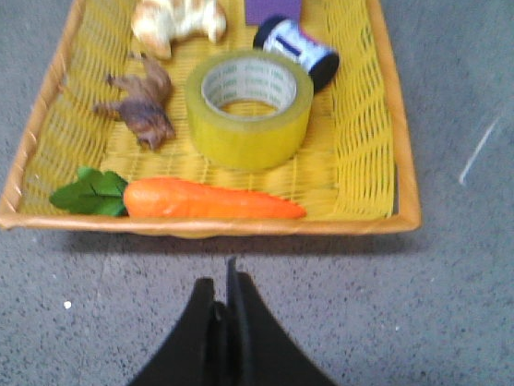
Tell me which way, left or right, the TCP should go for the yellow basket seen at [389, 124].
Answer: right
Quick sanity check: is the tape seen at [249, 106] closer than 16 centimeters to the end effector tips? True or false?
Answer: False.
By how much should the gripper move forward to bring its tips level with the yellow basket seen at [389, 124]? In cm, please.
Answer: 25.2
